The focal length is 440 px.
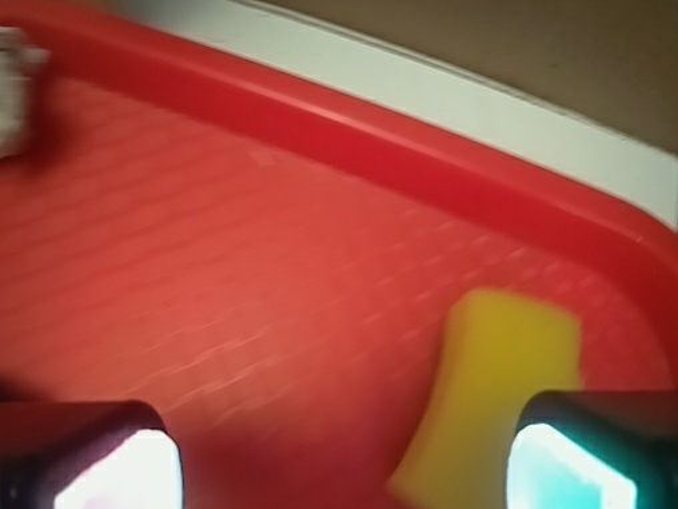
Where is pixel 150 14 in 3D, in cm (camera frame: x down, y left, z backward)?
(-9.3, 7.3, -16.6)

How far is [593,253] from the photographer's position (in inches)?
5.44

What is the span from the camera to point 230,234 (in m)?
0.14

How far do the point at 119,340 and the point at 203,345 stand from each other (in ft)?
0.08

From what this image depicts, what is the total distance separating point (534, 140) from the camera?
0.16m

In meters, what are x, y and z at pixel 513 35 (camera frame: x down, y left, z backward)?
(-0.076, -0.060, -0.151)

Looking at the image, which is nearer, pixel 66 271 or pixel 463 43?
pixel 66 271

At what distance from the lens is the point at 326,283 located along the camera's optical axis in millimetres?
132

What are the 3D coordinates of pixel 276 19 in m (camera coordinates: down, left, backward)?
(-0.091, 0.024, -0.171)

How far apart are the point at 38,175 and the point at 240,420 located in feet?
0.34

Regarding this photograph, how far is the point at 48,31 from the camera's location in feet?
0.46

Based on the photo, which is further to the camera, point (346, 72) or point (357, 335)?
point (346, 72)

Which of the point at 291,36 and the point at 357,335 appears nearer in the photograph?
the point at 357,335

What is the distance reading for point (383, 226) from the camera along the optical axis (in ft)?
0.46

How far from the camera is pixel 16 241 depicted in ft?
0.43

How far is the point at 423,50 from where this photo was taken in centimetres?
16.8

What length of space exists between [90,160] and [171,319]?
0.06 meters

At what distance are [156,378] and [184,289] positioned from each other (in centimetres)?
2.7

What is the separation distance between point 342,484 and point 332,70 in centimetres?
13.9

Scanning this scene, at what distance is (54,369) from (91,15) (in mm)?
114

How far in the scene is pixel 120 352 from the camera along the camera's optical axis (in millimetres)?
122
